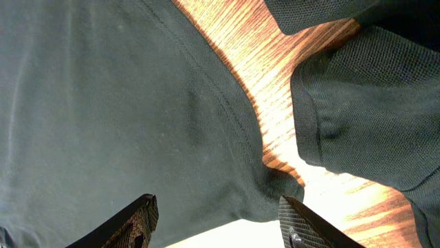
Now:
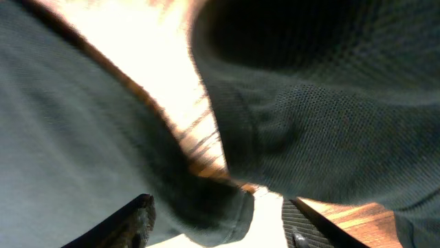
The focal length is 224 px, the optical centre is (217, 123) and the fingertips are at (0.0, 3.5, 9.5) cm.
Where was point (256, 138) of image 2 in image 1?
[319, 131]
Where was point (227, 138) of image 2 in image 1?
[300, 131]
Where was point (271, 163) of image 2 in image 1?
[328, 144]
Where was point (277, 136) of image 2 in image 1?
[332, 130]
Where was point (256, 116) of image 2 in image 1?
[320, 118]
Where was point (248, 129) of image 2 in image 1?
[314, 126]
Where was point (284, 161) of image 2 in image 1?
[336, 144]
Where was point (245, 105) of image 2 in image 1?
[315, 111]
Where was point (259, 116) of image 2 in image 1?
[322, 118]
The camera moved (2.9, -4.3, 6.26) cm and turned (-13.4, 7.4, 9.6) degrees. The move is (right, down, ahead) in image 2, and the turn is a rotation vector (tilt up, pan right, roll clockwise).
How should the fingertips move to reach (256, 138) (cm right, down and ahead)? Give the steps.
In image 1: (319, 131)
Lens distortion: small
Corrected for the turn = (319, 131) rotated by (13.4, -7.4, -9.6) degrees = (284, 65)
Disparity in y = 65 − 138 = -73 px
Pixels from centre = 65 − 123 = -58 px
Depth = (focal length × move down − pixels from centre × move ahead) ÷ disparity = (224 × (-4.3) − (-58) × 6.26) ÷ (-73) = (-963.2 − (-363.08)) ÷ (-73) = -600.12 ÷ (-73) = 8.2 cm
Right of the camera = (x − centre x) × depth ÷ focal length = (256 − 217) × 8.2 ÷ 224 = 1.4 cm
Down from the camera = (y − centre y) × depth ÷ focal length = (138 − 123) × 8.2 ÷ 224 = 0.5 cm
Offset = (right, down, depth) − fingertips = (1.4, 0.5, 8.2) − (0.0, 3.5, 9.5) = (1.4, -3.0, -1.3) cm
Would the fingertips close on that exact spot? no
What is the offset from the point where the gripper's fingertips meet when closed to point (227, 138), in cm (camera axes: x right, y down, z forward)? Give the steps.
In image 1: (300, 131)
Lens distortion: small
Corrected for the turn = (300, 131) rotated by (13.4, -7.4, -9.6) degrees = (266, 67)
Disparity in y = 67 − 138 = -71 px
Pixels from centre = 67 − 123 = -56 px
Depth = (focal length × move down − pixels from centre × move ahead) ÷ disparity = (224 × (-4.3) − (-56) × 6.26) ÷ (-71) = (-963.2 − (-350.56)) ÷ (-71) = -612.64 ÷ (-71) = 8.6 cm
Right of the camera = (x − centre x) × depth ÷ focal length = (227 − 217) × 8.6 ÷ 224 = 0.4 cm
Down from the camera = (y − centre y) × depth ÷ focal length = (138 − 123) × 8.6 ÷ 224 = 0.6 cm
Offset = (right, down, depth) − fingertips = (0.4, 0.6, 8.6) − (0.0, 3.5, 9.5) = (0.4, -2.9, -0.9) cm
Would the fingertips close on that exact spot? no
